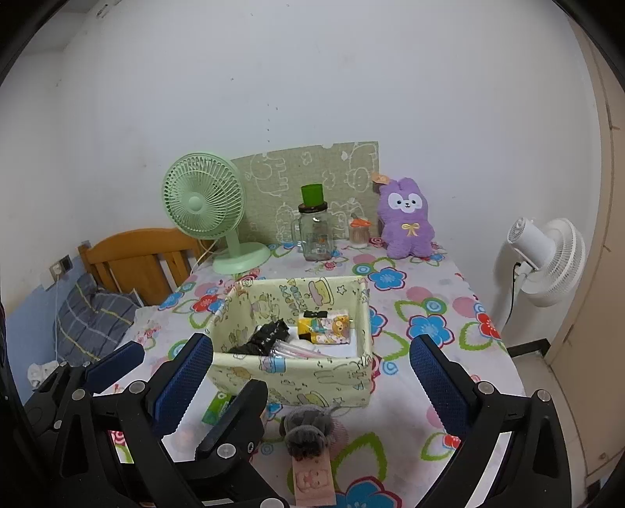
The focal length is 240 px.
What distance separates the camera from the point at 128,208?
75.4 cm

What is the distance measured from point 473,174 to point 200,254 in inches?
36.23

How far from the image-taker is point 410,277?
0.49m

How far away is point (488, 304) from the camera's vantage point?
0.76 m

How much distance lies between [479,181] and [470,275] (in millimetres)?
330

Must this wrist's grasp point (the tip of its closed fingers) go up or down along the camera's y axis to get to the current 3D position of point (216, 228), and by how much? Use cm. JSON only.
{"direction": "up", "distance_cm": 12.9}

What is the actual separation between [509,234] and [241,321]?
2.474ft

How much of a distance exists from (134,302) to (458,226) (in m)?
1.31

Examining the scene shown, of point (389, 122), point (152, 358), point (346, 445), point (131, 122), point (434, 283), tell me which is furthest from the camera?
point (131, 122)

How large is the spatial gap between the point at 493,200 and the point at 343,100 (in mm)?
547

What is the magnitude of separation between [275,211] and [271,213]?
1.3 centimetres

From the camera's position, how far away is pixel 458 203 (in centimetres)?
61.3

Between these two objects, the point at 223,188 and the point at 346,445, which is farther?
the point at 223,188

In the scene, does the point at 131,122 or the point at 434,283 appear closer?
the point at 434,283

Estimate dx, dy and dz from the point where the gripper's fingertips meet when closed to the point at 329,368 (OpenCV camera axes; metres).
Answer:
(0.016, 0.057, 0.082)

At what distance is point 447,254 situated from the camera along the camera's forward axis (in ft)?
1.81

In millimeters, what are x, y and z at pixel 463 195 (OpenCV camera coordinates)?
(460, -217, 598)

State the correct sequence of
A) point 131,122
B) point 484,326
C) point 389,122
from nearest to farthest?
point 484,326 < point 389,122 < point 131,122

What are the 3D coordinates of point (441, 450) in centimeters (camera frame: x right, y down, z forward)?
(14.3, 20.0, 17.7)

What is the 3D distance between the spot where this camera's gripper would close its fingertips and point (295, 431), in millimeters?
144

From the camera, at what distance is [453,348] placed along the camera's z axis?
0.989ft

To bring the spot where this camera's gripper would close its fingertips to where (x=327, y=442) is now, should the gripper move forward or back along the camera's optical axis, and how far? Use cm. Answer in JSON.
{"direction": "forward", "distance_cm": 7.7}

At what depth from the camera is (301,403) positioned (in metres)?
0.26

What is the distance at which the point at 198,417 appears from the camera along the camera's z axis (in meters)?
0.25

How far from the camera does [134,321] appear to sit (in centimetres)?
71.1

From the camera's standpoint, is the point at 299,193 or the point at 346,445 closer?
the point at 346,445

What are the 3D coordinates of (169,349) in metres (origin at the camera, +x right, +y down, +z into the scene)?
(-0.266, 0.153, 0.379)
